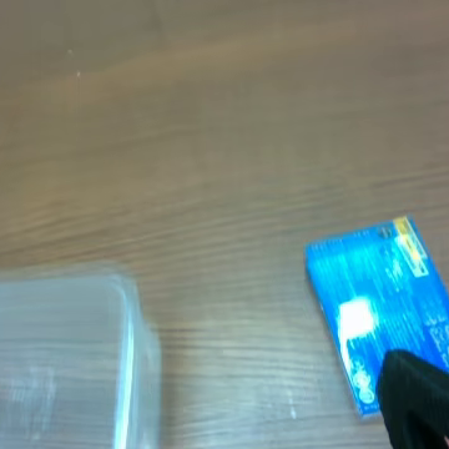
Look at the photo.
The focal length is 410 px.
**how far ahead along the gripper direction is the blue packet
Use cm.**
15.7

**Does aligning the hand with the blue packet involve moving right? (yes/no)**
yes

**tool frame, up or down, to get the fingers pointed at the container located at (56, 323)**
down

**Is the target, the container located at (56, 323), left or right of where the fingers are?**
left

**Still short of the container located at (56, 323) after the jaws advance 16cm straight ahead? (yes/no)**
yes

